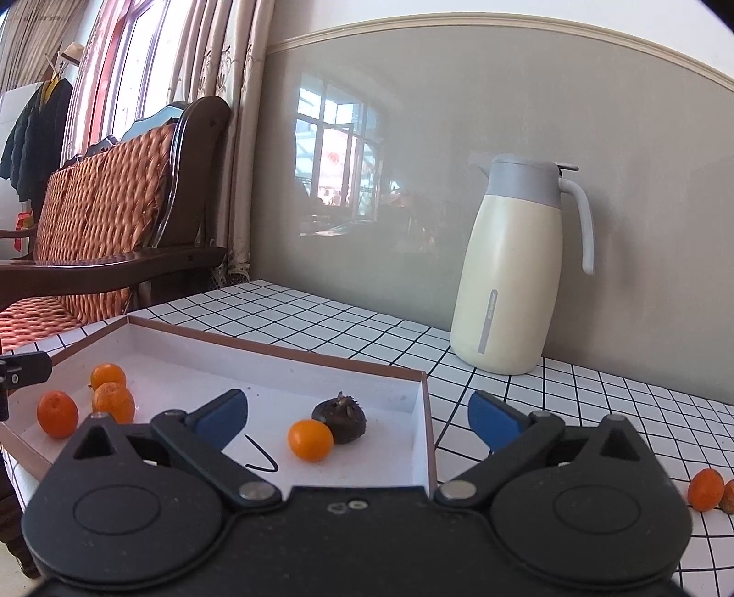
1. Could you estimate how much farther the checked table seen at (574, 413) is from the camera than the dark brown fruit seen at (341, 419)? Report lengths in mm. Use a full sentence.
Relative to the camera, the checked table seen at (574, 413) is deeper than the dark brown fruit seen at (341, 419) by 68mm.
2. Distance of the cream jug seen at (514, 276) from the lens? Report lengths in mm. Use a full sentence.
As far as I can tell, the cream jug seen at (514, 276) is 380mm from the camera.
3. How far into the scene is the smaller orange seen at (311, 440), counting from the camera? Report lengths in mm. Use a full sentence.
From the lens, the smaller orange seen at (311, 440) is about 236mm away.
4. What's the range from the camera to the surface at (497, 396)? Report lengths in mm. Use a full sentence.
From where the picture was taken, the surface at (497, 396) is about 365mm away.
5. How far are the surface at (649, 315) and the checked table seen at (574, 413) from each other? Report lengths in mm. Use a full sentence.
Between the surface at (649, 315) and the checked table seen at (574, 413), the distance is 257mm.
